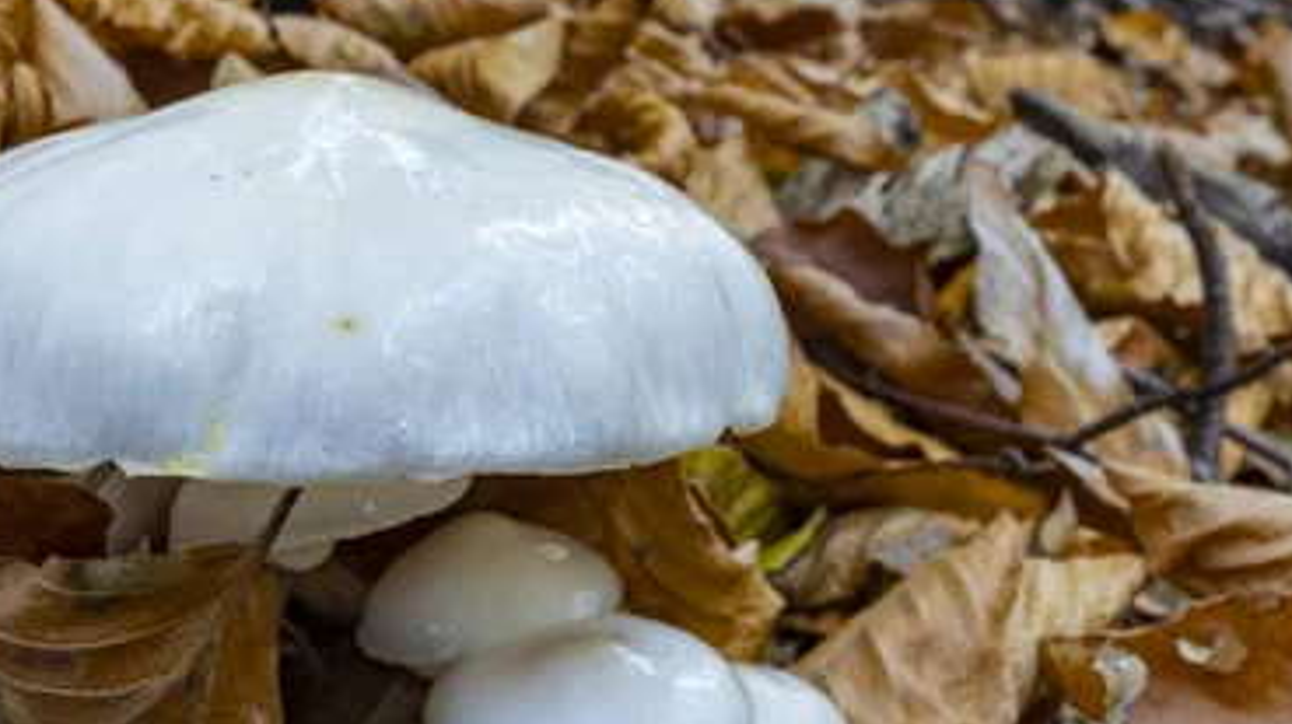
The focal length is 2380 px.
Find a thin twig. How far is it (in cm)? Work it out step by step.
Pixel: (1209, 313)
Edges: (1167, 145), (1216, 473)
Size in pixels = √((1216 - 1167)² + (473 - 145)²) = 332 px
Actual size ≈ 4.6 cm
Distance = focal length × actual size / size in pixels = 2380 × 4.6 / 332 = 33.0 cm
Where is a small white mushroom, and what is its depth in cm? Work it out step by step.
Pixel: (596, 718)
Edges: (428, 715), (751, 722)
Size in pixels = √((751 - 428)² + (722 - 715)²) = 323 px
Actual size ≈ 2.9 cm
Distance = focal length × actual size / size in pixels = 2380 × 2.9 / 323 = 21.4 cm
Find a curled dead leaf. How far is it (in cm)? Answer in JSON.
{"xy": [113, 638], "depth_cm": 20.6}
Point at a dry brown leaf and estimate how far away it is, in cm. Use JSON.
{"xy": [936, 683], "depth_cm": 25.0}
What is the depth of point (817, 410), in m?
0.297
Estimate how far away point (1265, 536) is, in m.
0.276
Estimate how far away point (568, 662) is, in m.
0.220
